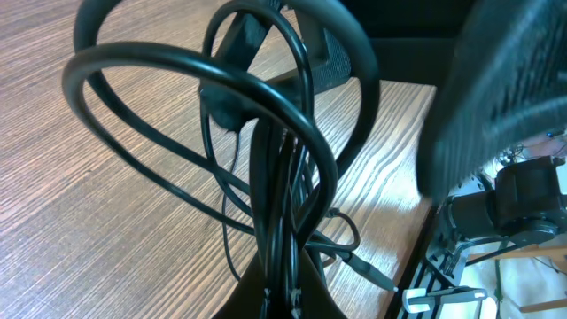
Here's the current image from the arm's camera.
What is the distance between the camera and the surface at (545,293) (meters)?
1.826 m.
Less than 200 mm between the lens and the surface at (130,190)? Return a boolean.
false
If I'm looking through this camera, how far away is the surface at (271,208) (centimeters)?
Looks like 8.6 cm.
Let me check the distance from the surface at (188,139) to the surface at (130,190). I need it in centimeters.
approx 7.8 cm
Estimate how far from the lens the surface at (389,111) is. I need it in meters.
Roughly 0.481 m from the viewpoint.
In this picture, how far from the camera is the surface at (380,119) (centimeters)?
About 46.6 cm.
